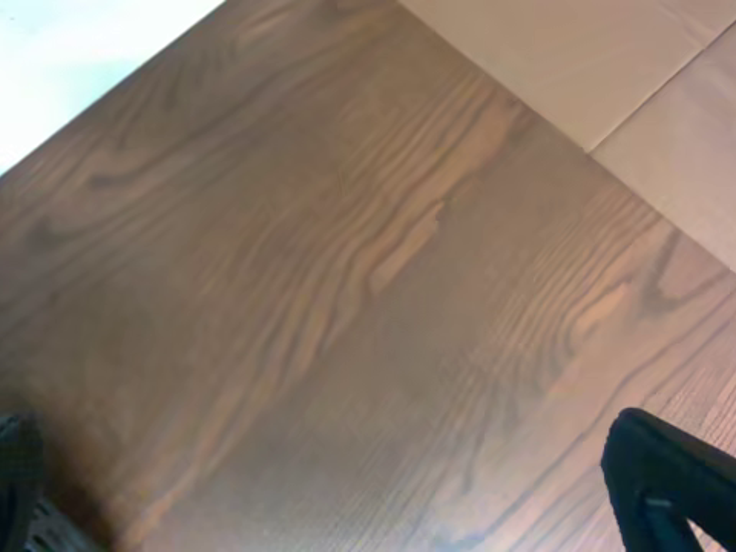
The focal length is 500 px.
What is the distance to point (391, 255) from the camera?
0.498 meters

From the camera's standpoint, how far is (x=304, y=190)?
0.504 m

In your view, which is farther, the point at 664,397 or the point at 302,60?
the point at 302,60

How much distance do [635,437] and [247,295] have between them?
1.360ft

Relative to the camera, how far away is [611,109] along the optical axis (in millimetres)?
498

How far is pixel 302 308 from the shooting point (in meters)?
0.474

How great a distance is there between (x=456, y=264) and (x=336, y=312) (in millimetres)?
129

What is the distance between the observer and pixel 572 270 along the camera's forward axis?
1.693ft

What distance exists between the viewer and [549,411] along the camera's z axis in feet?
1.568

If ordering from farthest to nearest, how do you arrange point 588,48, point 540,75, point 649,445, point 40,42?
1. point 540,75
2. point 588,48
3. point 40,42
4. point 649,445

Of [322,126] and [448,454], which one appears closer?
[448,454]

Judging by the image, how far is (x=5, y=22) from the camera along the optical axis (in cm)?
37.1

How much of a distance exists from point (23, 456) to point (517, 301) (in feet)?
1.532

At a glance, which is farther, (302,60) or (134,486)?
(302,60)

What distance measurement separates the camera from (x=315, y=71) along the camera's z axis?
1.774 ft

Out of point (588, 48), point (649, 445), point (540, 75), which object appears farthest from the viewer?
point (540, 75)

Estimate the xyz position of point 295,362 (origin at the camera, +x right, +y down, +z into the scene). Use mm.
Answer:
(-68, 81, 461)

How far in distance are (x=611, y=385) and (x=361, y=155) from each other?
0.334 meters

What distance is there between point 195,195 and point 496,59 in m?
0.352

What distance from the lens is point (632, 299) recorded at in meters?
0.516

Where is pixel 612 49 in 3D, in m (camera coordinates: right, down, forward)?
(0.217, -0.202, 0.456)

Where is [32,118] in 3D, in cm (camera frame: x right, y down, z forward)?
(-32.4, -15.2, 45.5)

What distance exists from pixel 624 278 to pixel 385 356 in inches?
10.17
